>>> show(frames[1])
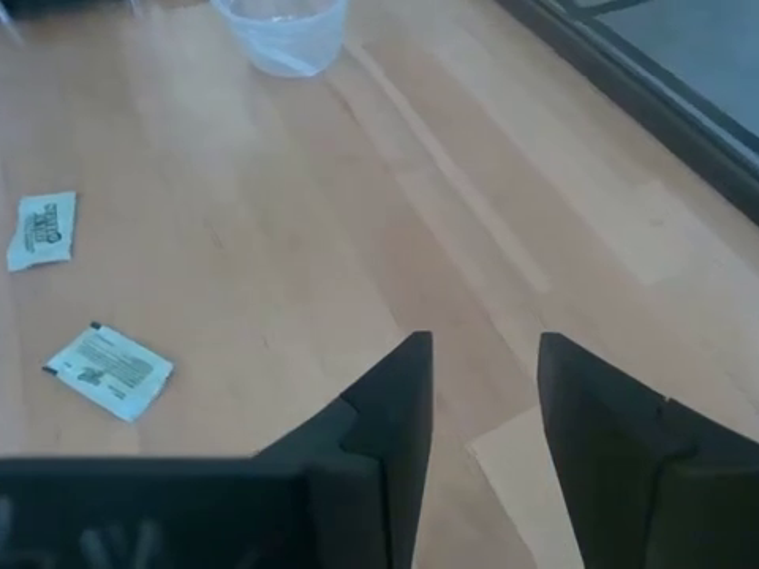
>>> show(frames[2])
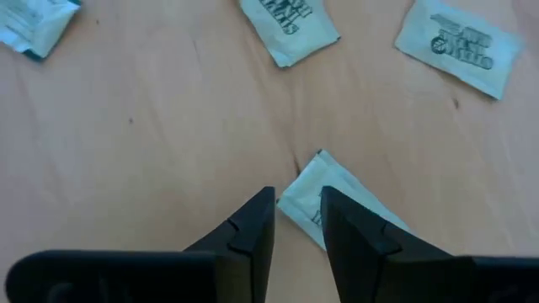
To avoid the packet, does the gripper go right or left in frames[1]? right
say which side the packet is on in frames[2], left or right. right
